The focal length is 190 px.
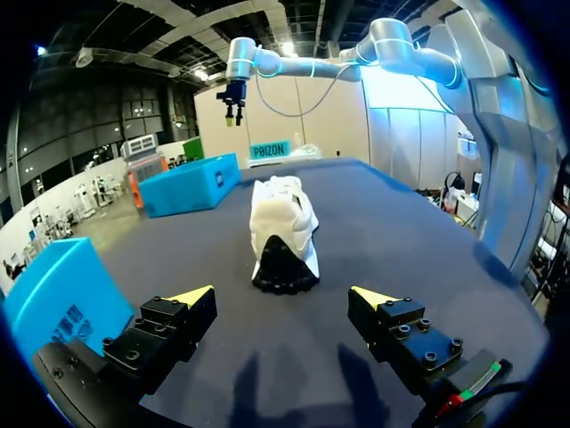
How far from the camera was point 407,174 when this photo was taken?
6.949 ft

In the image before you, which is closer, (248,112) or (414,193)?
(414,193)

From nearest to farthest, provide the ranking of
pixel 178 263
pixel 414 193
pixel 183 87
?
pixel 178 263
pixel 414 193
pixel 183 87

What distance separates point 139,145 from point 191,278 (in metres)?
3.372

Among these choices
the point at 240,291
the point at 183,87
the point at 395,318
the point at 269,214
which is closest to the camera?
the point at 395,318

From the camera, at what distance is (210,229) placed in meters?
0.441

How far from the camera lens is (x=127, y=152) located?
2.175 m

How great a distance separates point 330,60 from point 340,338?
2541 millimetres

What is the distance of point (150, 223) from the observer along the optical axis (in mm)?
549

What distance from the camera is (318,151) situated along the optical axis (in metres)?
1.836

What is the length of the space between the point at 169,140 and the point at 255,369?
24.845 feet

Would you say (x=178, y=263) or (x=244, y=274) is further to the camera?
(x=178, y=263)

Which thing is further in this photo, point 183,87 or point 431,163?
point 183,87

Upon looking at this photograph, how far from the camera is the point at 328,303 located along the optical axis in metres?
0.208

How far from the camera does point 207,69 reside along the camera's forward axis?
506.7 cm

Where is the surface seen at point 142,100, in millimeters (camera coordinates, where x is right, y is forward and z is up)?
(-5166, 4366, 4312)

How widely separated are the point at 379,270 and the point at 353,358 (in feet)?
0.457

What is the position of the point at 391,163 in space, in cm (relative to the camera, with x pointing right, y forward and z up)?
(125.9, 187.5, 63.9)

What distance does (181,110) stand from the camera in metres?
5.617

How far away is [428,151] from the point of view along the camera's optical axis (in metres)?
1.909

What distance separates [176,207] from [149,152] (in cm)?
301.3

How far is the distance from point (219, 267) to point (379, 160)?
92.50 inches

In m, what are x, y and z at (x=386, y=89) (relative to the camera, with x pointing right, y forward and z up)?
(1.063, 1.396, 1.333)
